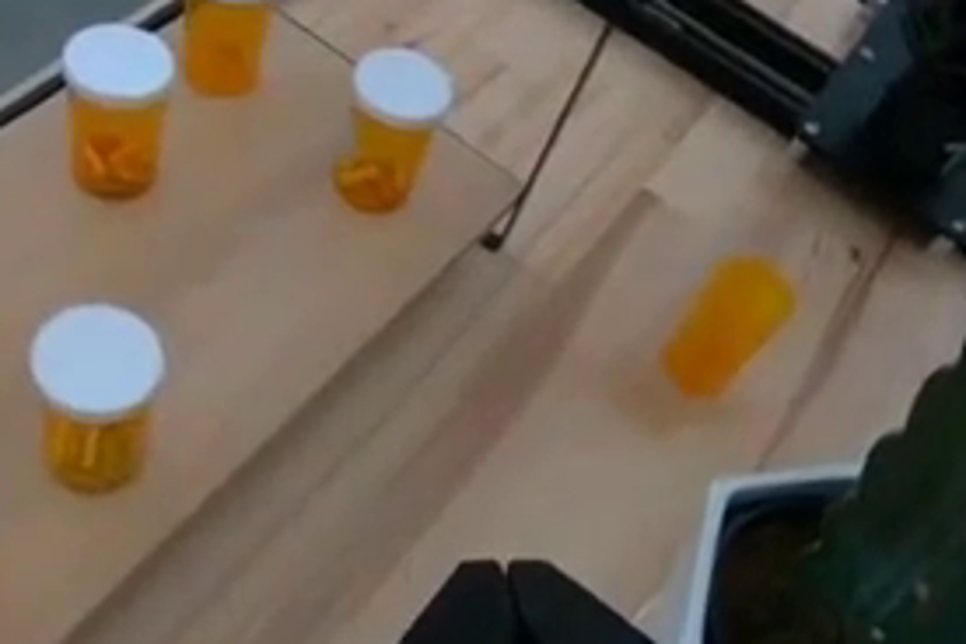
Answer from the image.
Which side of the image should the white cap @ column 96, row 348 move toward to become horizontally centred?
right

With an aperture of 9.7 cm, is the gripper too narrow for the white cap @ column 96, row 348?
no

